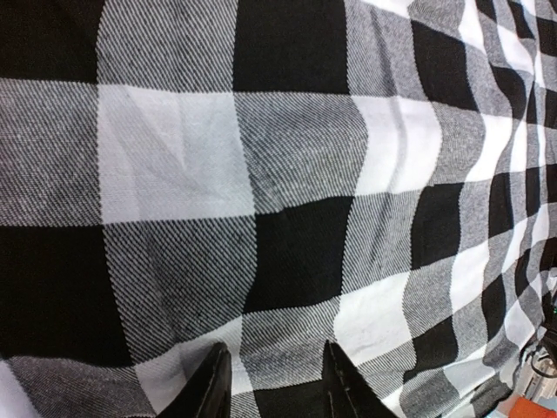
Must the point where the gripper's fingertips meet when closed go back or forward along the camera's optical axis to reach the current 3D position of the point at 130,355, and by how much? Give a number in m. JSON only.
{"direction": "back", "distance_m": 0.023}

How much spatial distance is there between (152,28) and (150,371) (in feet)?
0.32

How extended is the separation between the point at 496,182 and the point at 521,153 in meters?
0.06

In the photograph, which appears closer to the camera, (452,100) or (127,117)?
(127,117)

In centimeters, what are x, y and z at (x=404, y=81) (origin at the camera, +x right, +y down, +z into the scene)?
(5.0, -4.8, 10.2)

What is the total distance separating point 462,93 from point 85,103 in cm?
15.5

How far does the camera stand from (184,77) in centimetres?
7.3

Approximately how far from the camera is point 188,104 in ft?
0.24

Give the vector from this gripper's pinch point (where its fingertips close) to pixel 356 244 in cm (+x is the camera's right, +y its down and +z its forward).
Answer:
(2.9, -3.8, 1.0)

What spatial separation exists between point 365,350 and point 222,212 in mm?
90

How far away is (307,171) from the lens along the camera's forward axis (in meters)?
0.09

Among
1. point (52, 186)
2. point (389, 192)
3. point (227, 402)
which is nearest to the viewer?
point (52, 186)

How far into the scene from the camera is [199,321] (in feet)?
0.26

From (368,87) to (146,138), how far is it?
75 millimetres

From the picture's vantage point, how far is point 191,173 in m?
0.08

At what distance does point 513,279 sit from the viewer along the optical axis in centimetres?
19.6

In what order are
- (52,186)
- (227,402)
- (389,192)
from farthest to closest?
(389,192) > (227,402) > (52,186)

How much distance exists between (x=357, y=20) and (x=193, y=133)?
70 millimetres

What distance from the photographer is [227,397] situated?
83mm

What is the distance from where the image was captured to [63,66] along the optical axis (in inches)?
2.27

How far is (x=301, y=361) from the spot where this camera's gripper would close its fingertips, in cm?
1.4

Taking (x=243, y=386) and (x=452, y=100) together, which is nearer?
(x=243, y=386)

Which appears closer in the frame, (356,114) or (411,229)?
(356,114)

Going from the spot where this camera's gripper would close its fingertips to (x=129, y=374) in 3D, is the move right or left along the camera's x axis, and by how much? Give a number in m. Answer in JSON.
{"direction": "left", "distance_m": 0.044}

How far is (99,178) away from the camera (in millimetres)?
68

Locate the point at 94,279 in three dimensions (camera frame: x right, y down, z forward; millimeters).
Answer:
(-47, 19, 66)

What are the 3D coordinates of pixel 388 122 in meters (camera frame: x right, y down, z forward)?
(0.041, -0.030, 0.100)
